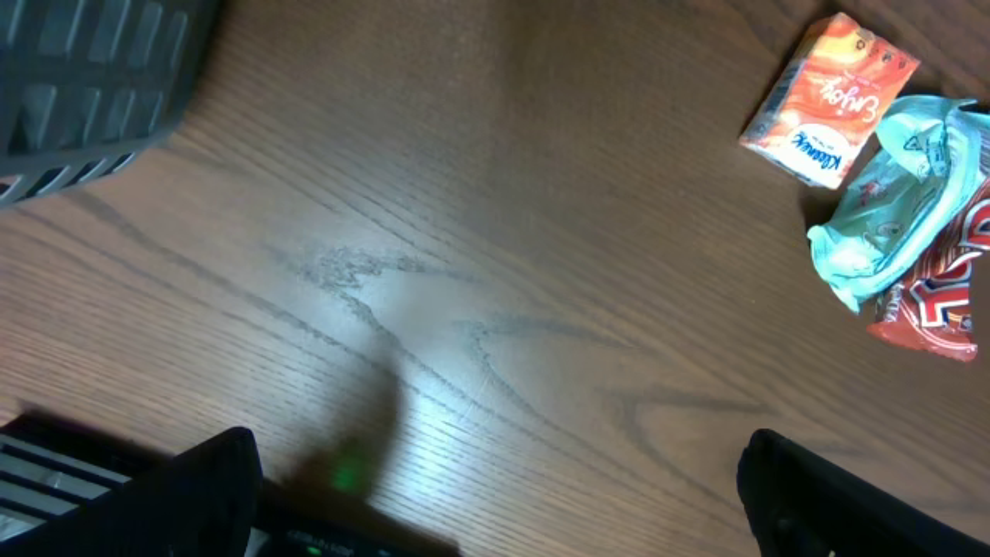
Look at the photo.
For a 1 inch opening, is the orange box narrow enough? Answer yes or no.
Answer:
No.
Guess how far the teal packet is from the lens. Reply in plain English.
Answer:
The depth of the teal packet is 10.3 inches.
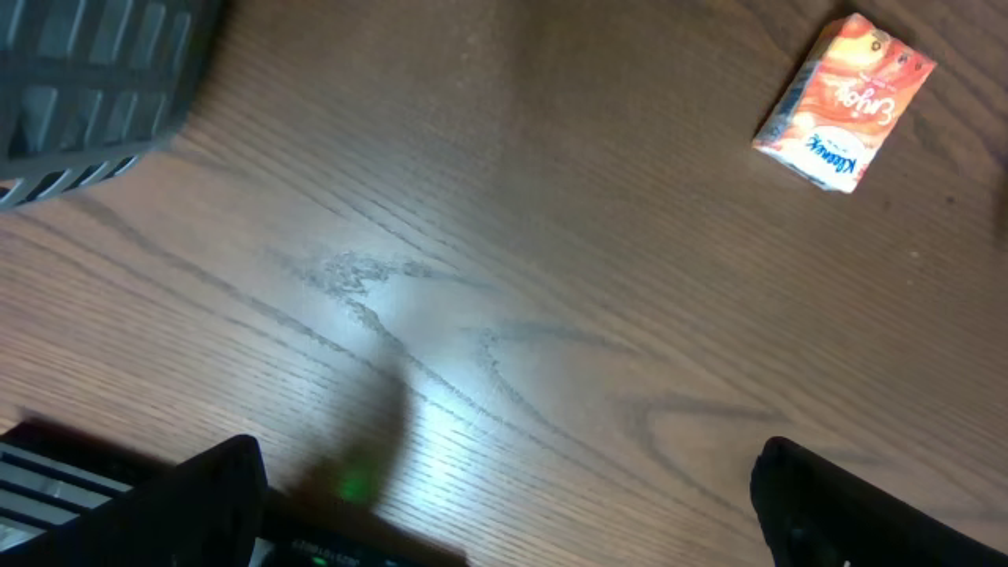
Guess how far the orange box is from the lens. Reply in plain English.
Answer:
The depth of the orange box is 9.9 inches.
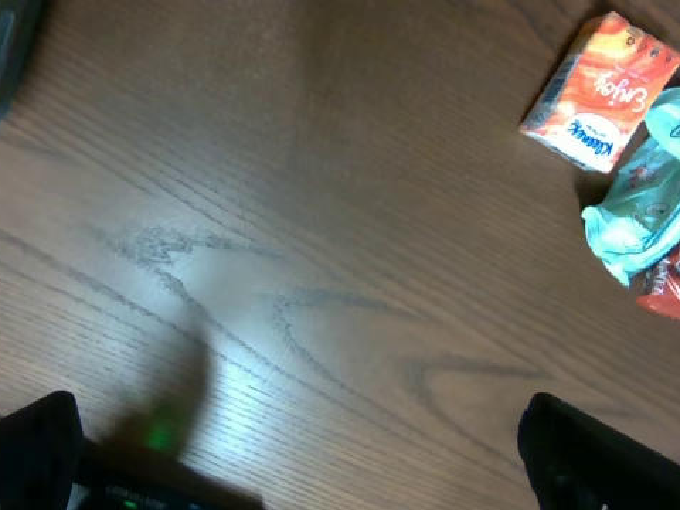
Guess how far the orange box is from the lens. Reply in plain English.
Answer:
The depth of the orange box is 9.9 inches.
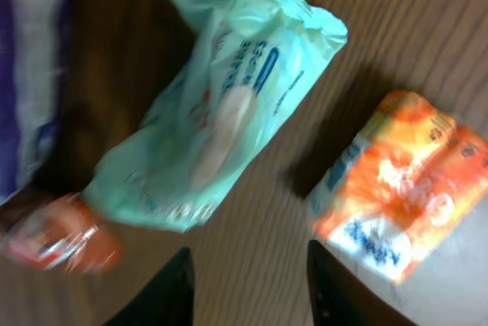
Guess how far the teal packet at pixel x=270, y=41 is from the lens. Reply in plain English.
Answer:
The depth of the teal packet at pixel x=270, y=41 is 4.0 inches.
